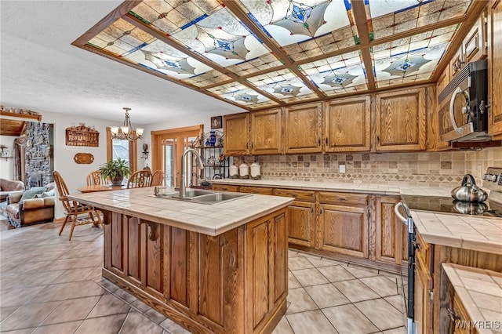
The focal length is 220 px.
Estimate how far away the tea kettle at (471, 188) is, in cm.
163.9
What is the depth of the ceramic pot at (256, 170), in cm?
385.3
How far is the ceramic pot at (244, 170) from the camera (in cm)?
397.1
